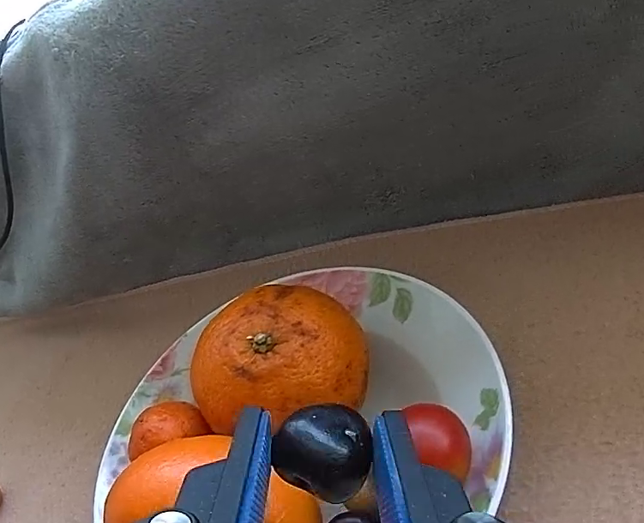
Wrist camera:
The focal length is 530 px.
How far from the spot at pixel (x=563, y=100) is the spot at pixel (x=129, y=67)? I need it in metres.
0.190 m

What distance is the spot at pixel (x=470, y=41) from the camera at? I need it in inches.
7.5 in

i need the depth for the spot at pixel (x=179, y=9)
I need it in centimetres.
20.0 cm

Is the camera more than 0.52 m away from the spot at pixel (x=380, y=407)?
no

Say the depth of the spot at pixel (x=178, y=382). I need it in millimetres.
250 mm

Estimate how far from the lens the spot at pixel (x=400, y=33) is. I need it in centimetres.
19.4 cm

